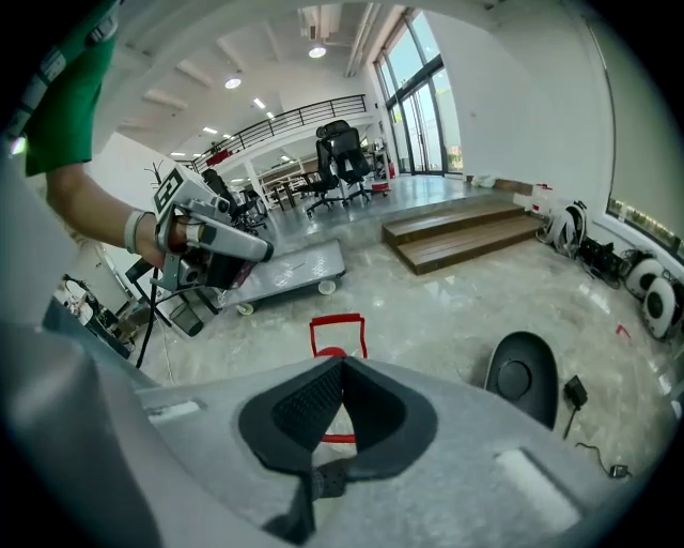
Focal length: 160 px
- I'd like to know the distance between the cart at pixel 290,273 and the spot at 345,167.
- Somewhere around 65.1 in.
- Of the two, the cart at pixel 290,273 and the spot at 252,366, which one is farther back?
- The cart at pixel 290,273 is further.
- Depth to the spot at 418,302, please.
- It's about 36.5 in away.
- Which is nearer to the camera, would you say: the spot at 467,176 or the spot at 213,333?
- Pretty sure it's the spot at 213,333.
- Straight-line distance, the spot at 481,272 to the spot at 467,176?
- ~100.3 in
